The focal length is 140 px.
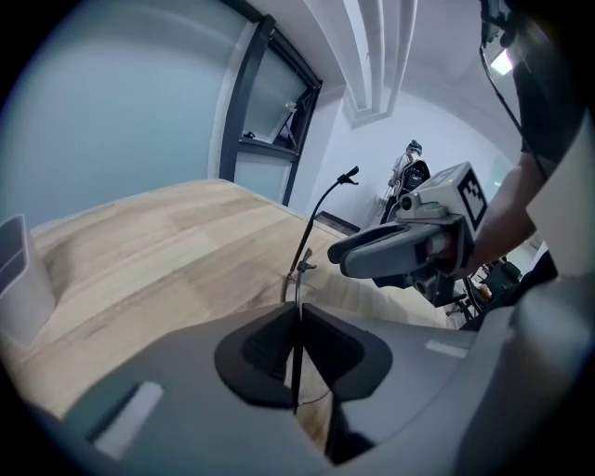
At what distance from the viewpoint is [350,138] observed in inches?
77.52

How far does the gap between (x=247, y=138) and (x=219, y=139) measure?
0.21 m

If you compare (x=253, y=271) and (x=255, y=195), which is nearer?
(x=253, y=271)

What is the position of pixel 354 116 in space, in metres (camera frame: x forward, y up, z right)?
(1.769, 1.934, 0.939)

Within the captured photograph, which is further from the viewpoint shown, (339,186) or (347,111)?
(339,186)

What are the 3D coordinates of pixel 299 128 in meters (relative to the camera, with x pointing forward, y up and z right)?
(1.330, 1.186, 0.035)

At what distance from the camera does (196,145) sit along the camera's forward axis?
2.033 ft

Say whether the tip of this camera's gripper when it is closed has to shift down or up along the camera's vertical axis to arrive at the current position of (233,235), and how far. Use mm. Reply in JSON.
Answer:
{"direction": "up", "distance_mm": 54}

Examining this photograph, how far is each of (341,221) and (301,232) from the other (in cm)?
240.0

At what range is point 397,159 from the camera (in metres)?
1.23

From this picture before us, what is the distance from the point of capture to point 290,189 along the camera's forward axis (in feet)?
5.49

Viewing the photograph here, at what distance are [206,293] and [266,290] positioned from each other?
68mm

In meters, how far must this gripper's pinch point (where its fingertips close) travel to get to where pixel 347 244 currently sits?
0.09

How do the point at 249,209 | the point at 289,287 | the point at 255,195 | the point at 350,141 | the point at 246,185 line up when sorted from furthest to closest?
the point at 350,141
the point at 246,185
the point at 255,195
the point at 249,209
the point at 289,287

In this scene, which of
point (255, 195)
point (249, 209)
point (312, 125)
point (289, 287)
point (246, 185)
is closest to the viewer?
point (289, 287)

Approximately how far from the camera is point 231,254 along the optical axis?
0.19 m

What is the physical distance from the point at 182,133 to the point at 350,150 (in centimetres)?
231.9

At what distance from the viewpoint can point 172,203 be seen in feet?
0.86

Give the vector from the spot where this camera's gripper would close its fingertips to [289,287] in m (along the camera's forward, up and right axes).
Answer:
(0.064, -0.014, -0.017)

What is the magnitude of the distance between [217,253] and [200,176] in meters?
0.85

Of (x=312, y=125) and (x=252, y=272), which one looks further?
(x=312, y=125)

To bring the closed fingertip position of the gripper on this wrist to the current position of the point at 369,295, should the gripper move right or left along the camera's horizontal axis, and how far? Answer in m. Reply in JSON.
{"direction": "right", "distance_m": 0.106}

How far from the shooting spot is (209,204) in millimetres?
299

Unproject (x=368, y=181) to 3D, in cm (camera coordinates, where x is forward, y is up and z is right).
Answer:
(210.4, 90.4, 119.9)

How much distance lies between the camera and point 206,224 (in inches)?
9.25

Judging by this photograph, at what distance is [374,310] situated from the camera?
0.17 meters

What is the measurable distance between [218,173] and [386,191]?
2.36m
